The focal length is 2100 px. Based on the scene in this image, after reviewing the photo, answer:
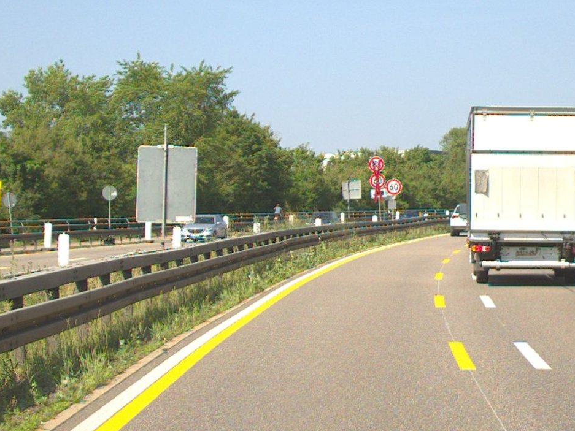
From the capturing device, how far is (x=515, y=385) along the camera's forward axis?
57.9 feet

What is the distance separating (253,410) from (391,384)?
257 centimetres

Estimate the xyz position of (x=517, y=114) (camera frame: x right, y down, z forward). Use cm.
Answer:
(425, -185, 3877)

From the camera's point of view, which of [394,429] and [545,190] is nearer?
[394,429]

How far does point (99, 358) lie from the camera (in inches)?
734

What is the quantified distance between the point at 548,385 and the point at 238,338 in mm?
6405

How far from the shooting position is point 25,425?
14211 millimetres

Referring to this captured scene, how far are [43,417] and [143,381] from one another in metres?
3.60

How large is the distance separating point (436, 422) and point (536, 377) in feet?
13.3

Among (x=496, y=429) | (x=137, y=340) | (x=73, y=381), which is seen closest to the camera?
(x=496, y=429)

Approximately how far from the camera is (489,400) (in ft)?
53.6

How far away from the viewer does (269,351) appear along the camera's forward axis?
2150 cm

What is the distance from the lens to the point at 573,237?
38642mm

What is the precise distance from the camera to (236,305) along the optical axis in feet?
98.5

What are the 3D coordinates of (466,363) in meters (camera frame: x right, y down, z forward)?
(1.70, 1.40, 19.93)

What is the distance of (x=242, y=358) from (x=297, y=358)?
21.7 inches

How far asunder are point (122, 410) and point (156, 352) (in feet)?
18.2

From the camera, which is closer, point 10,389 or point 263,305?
point 10,389

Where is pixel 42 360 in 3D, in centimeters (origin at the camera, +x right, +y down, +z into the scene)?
(-216, 126, 1851)

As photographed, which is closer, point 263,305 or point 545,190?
point 263,305

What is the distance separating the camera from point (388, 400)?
644 inches

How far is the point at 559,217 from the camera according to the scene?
1518 inches

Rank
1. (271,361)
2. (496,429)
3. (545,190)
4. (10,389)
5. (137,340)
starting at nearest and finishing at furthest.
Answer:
(496,429) < (10,389) < (271,361) < (137,340) < (545,190)
